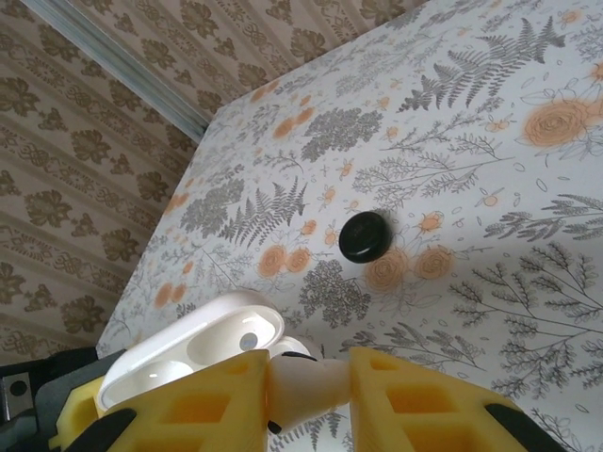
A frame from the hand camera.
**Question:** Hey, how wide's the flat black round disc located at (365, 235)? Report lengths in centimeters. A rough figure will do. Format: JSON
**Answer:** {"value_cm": 5}

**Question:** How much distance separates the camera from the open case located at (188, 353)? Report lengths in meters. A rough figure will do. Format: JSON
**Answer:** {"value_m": 0.10}

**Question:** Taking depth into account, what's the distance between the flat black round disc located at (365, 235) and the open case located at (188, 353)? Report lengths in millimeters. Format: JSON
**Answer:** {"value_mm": 232}

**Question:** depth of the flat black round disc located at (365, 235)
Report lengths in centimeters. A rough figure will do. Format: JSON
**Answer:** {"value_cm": 32}

